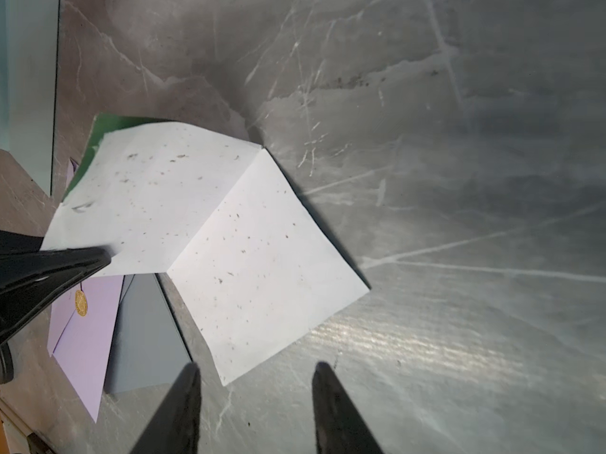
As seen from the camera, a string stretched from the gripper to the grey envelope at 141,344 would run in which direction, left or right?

left

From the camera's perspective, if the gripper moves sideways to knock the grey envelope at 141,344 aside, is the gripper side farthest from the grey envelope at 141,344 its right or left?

right

